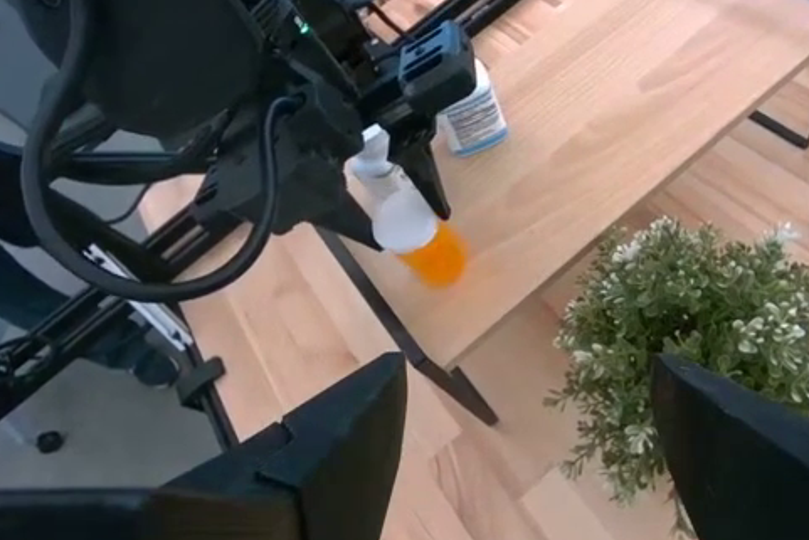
If a printer prints this photo starting from its top edge, which of the white bottle seen at (475, 116) or the orange medicine bottle seen at (433, 251) gets printed first?

The white bottle.

If this image were a map with north pointing down, which of the white bottle seen at (475, 116) or the orange medicine bottle seen at (433, 251) would lie further north?

The orange medicine bottle.

